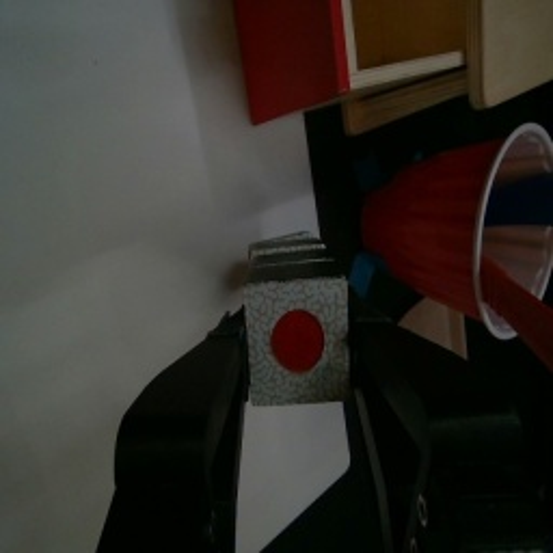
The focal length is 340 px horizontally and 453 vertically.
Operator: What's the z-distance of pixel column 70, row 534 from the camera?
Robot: 20.3 cm
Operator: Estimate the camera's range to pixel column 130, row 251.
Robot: 20.1 cm
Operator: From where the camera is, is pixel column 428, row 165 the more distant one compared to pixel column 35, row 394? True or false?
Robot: true
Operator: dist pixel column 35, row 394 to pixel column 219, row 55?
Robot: 18.4 cm
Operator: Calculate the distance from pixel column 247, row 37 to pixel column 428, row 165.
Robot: 14.1 cm
